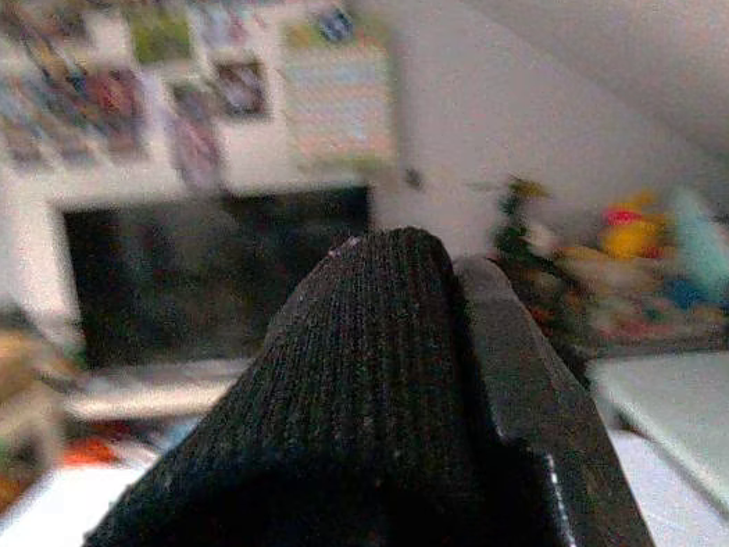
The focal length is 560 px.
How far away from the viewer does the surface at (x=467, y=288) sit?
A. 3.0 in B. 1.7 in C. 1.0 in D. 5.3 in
A. 3.0 in
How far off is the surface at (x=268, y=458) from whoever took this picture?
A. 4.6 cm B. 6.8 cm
B. 6.8 cm
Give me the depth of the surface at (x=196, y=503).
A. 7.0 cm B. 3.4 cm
A. 7.0 cm
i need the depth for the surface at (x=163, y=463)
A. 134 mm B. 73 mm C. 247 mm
B. 73 mm
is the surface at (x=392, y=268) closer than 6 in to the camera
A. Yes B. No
A. Yes
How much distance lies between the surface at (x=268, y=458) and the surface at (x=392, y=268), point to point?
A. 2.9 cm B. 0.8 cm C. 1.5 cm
A. 2.9 cm
